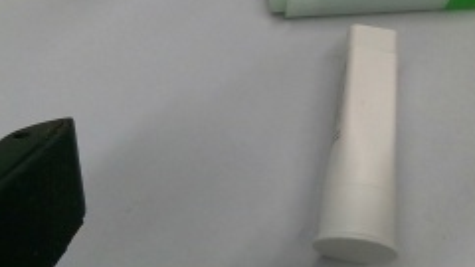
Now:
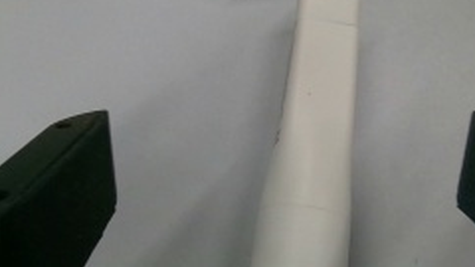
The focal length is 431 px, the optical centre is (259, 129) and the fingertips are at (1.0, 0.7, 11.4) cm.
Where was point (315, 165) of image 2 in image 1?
[369, 155]
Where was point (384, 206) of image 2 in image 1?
[418, 195]
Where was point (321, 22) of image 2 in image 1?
[368, 49]
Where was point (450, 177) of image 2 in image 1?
[471, 174]
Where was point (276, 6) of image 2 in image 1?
[326, 36]
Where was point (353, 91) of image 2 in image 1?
[395, 102]
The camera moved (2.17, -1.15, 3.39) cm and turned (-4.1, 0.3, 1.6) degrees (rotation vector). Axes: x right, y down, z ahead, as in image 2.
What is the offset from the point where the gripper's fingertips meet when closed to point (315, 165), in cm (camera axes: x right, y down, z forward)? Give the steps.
Match in image 1: (369, 155)
Lens distortion: small
Corrected for the turn = (369, 155) rotated by (4.1, -0.3, -1.6) degrees = (367, 121)
Shift in x = 367 - 315 = 52 px
Pixels from centre = 367 - 259 = 108 px
Depth = (focal length * move right - pixels from centre * move ahead) / shift = (431 * 2.17 - 108 * 3.39) / 52 = (935.27 - 366.12) / 52 = 569.15 / 52 = 10.9 cm
Right of the camera = (x - centre x) * depth / focal length = (315 - 259) * 10.9 / 431 = 1.4 cm
Down from the camera = (y - centre y) * depth / focal length = (165 - 129) * 10.9 / 431 = 0.9 cm
From the fingertips = (right, down, depth) - fingertips = (1.4, 0.9, 10.9) - (1.0, 0.7, 11.4) = (0.4, 0.2, -0.5) cm
If I closed now, would that point be between the fingertips? yes
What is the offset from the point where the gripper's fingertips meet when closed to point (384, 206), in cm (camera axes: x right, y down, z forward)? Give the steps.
Match in image 1: (418, 195)
Lens distortion: small
Corrected for the turn = (418, 195) rotated by (4.1, -0.3, -1.6) degrees = (416, 159)
Shift in y = 159 - 206 = -47 px
Pixels from centre = 159 - 129 = 30 px
Depth = (focal length * move down - pixels from centre * move ahead) / shift = (431 * (-1.15) - 30 * 3.39) / (-47) = (-495.65 - 101.7) / (-47) = -597.35 / (-47) = 12.7 cm
Right of the camera = (x - centre x) * depth / focal length = (384 - 259) * 12.7 / 431 = 3.7 cm
Down from the camera = (y - centre y) * depth / focal length = (206 - 129) * 12.7 / 431 = 2.3 cm
From the fingertips = (right, down, depth) - fingertips = (3.7, 2.3, 12.7) - (1.0, 0.7, 11.4) = (2.7, 1.6, 1.3) cm
If I closed now, would that point be between the fingertips? no
